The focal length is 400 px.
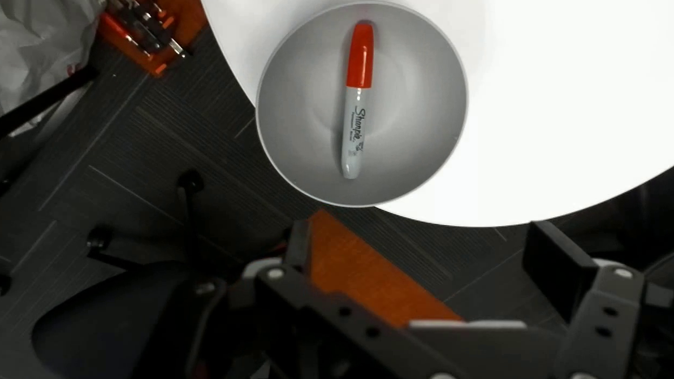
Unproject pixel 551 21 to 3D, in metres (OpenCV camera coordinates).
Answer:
(0.189, -0.148, 0.348)

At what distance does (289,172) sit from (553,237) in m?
0.236

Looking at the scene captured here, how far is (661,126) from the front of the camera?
16.10 inches

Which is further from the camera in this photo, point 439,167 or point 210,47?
point 210,47

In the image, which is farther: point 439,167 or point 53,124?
point 53,124

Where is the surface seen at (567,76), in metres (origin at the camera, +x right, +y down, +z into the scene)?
(0.219, -0.108, 0.375)

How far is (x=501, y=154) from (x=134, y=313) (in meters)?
0.831

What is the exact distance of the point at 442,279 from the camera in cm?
153.0

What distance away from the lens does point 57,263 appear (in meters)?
1.402

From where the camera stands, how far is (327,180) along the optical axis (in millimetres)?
367

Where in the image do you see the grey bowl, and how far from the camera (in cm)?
[428,119], 36.1 cm

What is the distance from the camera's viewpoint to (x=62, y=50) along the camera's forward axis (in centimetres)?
88.8

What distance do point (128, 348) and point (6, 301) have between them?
91.8 centimetres

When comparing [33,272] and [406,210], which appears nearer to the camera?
[406,210]

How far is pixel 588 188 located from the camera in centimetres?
44.5

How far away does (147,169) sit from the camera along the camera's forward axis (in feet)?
4.017

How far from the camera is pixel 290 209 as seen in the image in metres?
1.320

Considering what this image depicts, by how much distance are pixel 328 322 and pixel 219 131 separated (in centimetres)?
114.3
